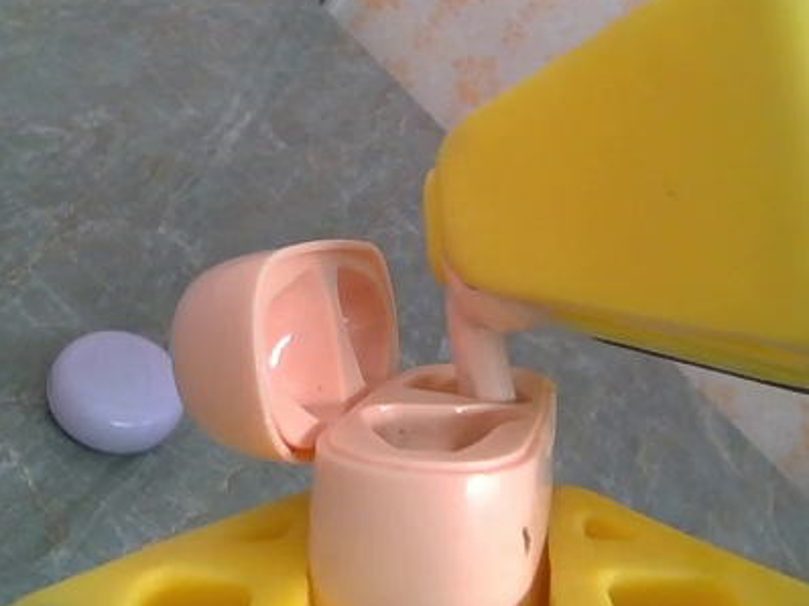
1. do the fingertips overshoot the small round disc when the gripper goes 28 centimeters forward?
yes
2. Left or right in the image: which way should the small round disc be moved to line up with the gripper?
right
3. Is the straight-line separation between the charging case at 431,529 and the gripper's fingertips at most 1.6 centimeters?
no
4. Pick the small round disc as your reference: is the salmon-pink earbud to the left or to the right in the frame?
right
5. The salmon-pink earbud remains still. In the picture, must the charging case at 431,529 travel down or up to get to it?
up
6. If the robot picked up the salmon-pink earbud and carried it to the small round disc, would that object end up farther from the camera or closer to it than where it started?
farther
